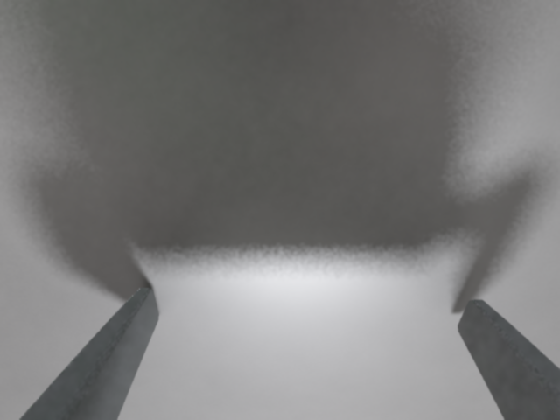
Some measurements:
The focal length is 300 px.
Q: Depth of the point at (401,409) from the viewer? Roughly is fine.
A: 13 cm
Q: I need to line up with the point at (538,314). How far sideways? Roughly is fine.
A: 8 cm right
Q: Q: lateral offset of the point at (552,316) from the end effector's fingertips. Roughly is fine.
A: 8 cm right
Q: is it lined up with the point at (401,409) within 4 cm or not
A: No
